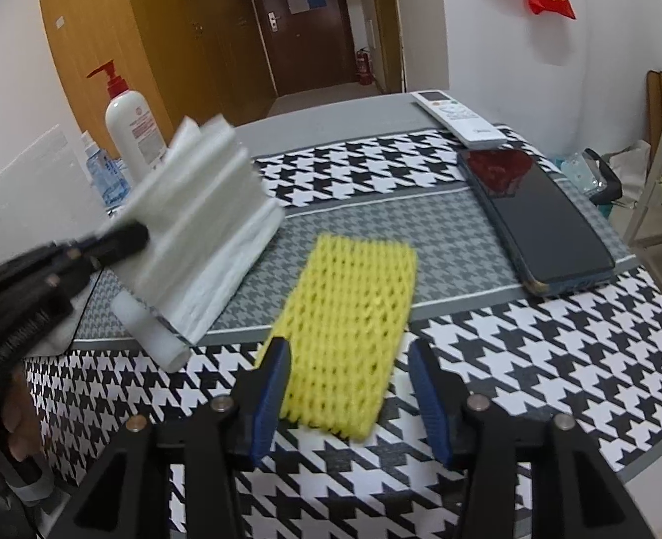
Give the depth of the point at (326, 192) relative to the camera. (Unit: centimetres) 26cm.
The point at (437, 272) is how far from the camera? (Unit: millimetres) 178mm.
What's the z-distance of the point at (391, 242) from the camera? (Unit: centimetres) 19cm.
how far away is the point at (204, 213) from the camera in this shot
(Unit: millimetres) 174mm.
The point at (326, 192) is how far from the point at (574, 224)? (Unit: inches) 8in.
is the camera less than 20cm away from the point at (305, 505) Yes.
